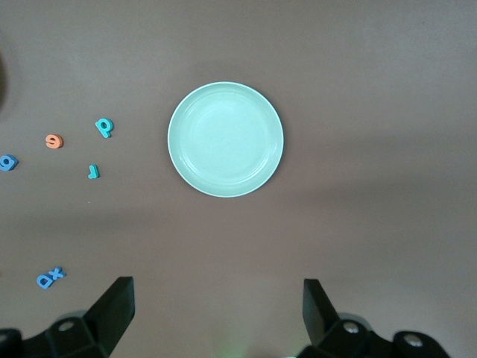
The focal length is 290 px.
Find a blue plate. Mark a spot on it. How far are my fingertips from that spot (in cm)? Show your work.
Where the fingertips would meet: at (221, 285), depth ≈ 16.4 cm
Blue plate: at (226, 133), depth ≈ 51.0 cm
Forward = object depth − fingertip depth = 51.0 − 16.4 = 34.6 cm
Right of the fingertips ≈ -1.4 cm
Down from the fingertips ≈ -14.1 cm
Distance = √(forward² + right² + down²) = √(34.6² + (-1.4)² + (-14.1)²) = 37.4 cm
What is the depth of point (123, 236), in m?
0.58
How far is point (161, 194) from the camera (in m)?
0.55
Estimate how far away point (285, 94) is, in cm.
49.2
